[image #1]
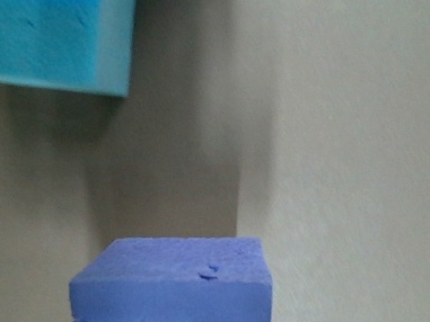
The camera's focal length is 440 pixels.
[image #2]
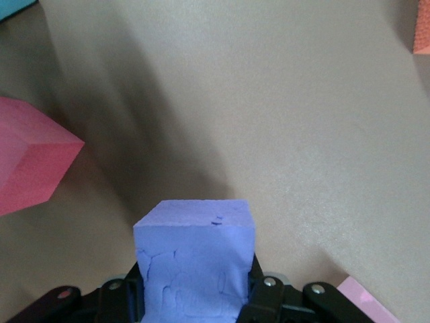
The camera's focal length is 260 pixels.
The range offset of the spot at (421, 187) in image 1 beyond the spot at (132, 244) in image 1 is 5 centimetres.
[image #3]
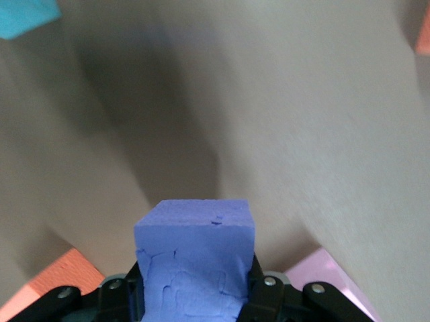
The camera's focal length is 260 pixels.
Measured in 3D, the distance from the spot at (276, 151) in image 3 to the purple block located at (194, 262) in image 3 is 13 centimetres.
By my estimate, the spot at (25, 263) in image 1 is 21 centimetres from the camera.
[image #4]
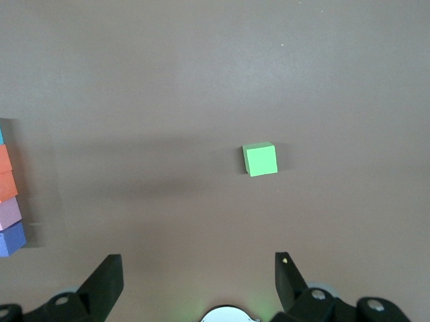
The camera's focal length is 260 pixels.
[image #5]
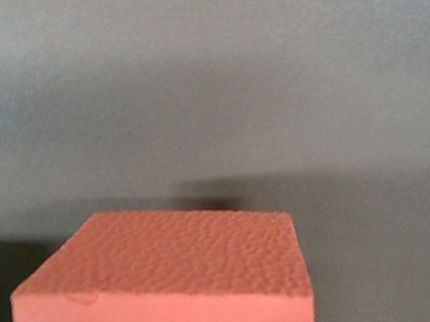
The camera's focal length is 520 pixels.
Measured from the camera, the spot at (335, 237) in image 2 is 21 centimetres away.
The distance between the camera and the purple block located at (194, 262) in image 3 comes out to 12 centimetres.
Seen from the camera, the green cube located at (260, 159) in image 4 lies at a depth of 55 centimetres.
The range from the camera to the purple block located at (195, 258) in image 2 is 12 centimetres.
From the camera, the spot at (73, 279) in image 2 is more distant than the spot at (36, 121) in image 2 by 3 centimetres.
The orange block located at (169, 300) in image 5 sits 10 centimetres from the camera.
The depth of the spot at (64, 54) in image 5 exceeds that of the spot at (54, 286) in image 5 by 8 centimetres.
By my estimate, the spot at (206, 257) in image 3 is 12 centimetres from the camera.
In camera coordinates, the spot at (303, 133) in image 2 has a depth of 20 centimetres.
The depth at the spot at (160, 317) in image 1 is 12 centimetres.
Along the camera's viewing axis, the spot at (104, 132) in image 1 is 21 centimetres out.
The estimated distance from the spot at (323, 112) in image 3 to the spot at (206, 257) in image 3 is 16 centimetres.
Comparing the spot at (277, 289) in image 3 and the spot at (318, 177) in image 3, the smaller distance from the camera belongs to the spot at (277, 289) in image 3.
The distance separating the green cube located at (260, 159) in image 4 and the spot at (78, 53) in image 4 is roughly 45 centimetres.
